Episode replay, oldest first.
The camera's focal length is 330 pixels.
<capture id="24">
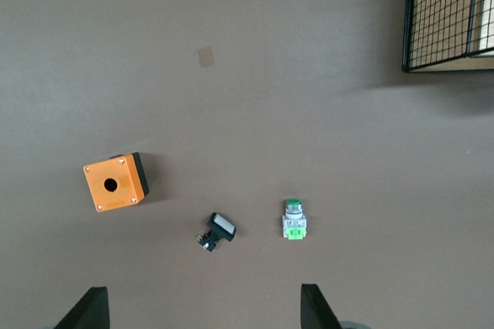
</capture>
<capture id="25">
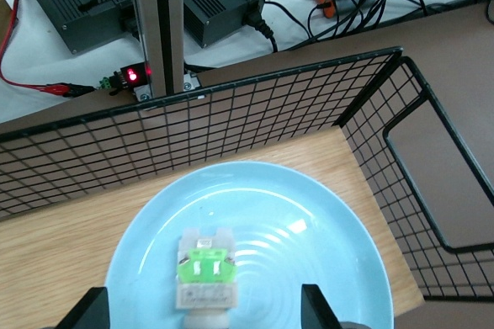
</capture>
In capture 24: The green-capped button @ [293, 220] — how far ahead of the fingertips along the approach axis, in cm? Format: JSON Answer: {"answer_cm": 37.4}
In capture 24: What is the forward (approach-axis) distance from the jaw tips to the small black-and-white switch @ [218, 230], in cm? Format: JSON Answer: {"answer_cm": 37.7}
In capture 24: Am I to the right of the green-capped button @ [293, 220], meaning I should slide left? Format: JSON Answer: {"answer": false}
